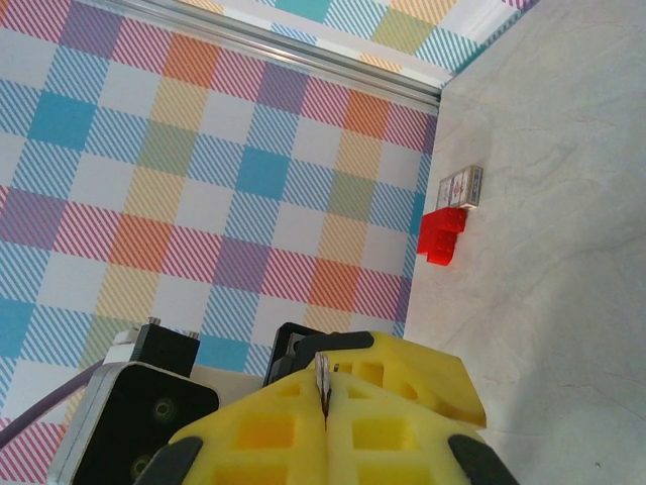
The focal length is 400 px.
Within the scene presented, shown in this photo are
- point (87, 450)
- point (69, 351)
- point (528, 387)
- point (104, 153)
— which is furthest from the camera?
point (104, 153)

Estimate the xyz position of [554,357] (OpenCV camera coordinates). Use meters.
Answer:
(0.223, 0.107, 0.370)

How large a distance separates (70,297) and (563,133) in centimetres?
73.4

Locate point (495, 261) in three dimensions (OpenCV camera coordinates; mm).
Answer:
(219, 21, 488)

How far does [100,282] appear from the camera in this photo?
65.4cm

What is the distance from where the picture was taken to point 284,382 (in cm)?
8.3

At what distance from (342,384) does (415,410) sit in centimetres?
1.7

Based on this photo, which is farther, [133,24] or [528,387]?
[133,24]

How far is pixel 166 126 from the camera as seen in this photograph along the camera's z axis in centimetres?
70.9

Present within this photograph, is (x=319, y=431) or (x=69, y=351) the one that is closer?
(x=319, y=431)

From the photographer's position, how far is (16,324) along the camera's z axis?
0.620 meters

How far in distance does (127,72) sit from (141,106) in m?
0.068

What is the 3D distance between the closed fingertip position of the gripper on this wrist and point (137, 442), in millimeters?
74

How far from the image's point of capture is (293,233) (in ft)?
2.418

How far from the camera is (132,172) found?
2.254ft

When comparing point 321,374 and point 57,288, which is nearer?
point 321,374

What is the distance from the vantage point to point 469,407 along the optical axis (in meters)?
0.104

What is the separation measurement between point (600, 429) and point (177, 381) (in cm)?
34.0

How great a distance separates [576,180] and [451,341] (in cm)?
25.6

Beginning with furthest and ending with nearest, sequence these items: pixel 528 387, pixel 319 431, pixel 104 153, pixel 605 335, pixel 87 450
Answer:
1. pixel 104 153
2. pixel 528 387
3. pixel 605 335
4. pixel 87 450
5. pixel 319 431

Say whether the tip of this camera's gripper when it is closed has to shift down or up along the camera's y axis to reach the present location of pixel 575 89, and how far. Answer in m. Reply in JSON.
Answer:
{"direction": "up", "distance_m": 0.201}

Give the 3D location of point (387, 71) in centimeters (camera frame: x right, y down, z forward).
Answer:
(13.7, -34.3, 78.4)

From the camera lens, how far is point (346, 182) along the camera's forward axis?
2.537ft

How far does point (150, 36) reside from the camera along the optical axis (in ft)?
2.364

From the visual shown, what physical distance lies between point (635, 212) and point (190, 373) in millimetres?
366

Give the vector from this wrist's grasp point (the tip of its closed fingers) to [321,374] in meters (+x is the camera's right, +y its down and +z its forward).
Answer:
(-0.001, -0.007, -0.008)

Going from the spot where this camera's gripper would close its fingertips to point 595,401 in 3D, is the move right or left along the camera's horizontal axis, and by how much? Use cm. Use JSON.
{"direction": "right", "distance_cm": 22.6}
